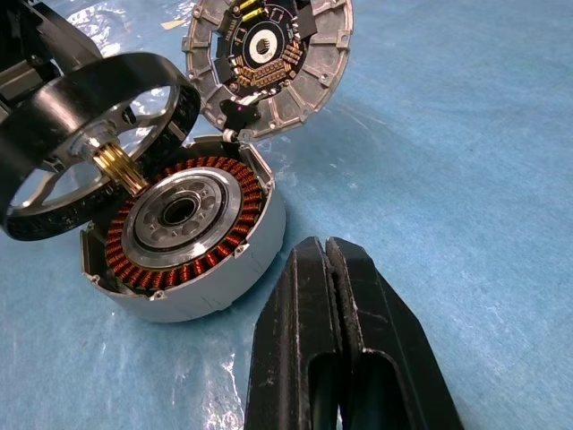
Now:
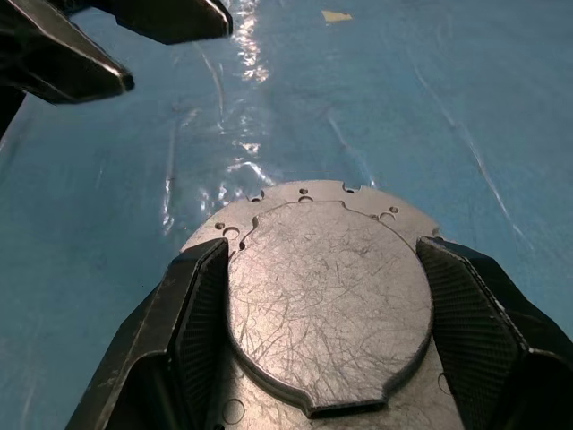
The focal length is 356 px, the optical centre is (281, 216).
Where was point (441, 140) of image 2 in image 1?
hidden
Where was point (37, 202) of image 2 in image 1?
out of view
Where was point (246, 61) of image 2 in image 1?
hidden
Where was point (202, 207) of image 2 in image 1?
hidden
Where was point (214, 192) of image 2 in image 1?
hidden
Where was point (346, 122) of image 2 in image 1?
hidden
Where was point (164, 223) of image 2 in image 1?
hidden
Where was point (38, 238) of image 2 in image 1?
out of view
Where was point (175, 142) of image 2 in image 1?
hidden
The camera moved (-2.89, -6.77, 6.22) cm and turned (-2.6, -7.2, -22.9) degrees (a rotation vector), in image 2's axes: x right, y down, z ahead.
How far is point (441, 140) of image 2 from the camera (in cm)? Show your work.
In image 1: hidden, so can't triangulate
Estimated depth ~ 20.7 cm
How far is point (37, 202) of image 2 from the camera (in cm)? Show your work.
In image 1: out of view, so can't triangulate
Estimated depth ~ 20.3 cm
